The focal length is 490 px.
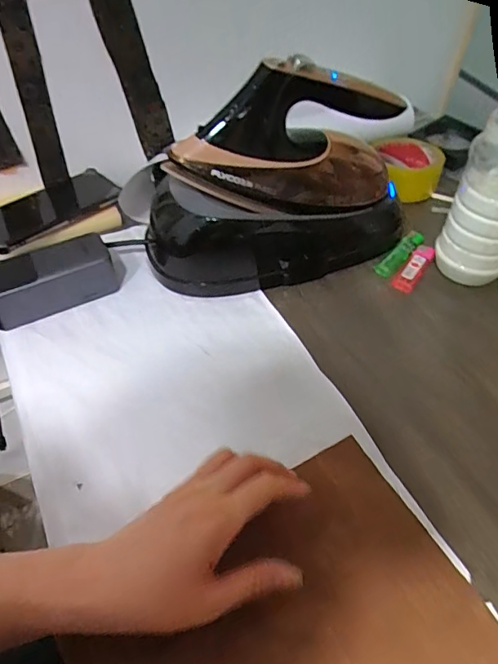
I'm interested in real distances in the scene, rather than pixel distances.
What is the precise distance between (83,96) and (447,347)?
0.481m

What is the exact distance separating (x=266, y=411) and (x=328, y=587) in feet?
0.483

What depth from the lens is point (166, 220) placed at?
52.3cm

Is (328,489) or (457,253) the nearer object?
(328,489)

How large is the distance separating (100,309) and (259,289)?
173 mm

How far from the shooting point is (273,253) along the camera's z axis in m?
0.514

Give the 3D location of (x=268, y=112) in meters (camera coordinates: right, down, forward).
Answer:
(0.018, -0.203, 0.450)

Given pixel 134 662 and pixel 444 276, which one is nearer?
pixel 134 662

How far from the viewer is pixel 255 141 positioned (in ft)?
1.518

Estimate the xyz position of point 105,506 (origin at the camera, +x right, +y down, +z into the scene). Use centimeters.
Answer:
(-11.3, 13.8, 38.5)

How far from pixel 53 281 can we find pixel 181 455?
0.219m

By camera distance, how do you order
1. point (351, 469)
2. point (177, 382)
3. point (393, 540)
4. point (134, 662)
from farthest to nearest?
1. point (177, 382)
2. point (351, 469)
3. point (393, 540)
4. point (134, 662)

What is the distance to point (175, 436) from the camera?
417mm

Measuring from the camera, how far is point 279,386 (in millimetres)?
447

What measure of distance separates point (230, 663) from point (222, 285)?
34.0 centimetres

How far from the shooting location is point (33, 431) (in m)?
0.428

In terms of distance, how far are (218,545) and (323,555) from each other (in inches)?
3.57

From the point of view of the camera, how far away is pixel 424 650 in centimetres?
31.3

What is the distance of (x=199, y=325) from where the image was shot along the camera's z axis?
500mm

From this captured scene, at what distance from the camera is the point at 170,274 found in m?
0.530

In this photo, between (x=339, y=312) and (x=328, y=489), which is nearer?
(x=328, y=489)

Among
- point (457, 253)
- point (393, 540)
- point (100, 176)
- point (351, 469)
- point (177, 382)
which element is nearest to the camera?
point (393, 540)

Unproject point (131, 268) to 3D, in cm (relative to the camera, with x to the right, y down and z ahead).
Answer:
(-13.3, -7.1, 54.9)
